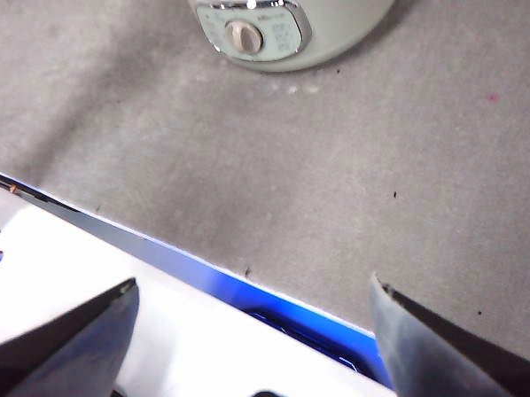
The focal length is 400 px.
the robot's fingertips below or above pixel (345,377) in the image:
Above.
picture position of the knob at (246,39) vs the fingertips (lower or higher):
Higher.
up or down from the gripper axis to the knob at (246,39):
Up.
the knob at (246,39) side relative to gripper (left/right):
Left.
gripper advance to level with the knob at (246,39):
0.324 metres.
